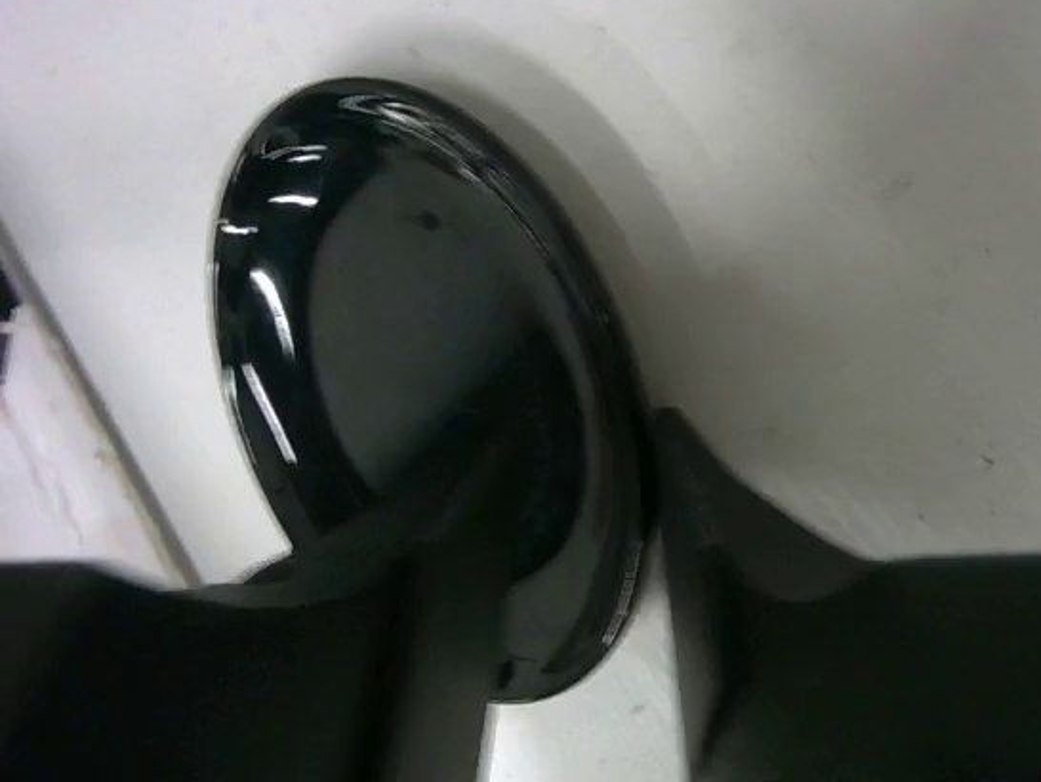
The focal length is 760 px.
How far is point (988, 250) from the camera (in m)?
0.110
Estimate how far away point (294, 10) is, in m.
0.187
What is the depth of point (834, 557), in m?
0.078
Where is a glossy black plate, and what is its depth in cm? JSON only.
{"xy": [408, 296], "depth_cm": 16.7}
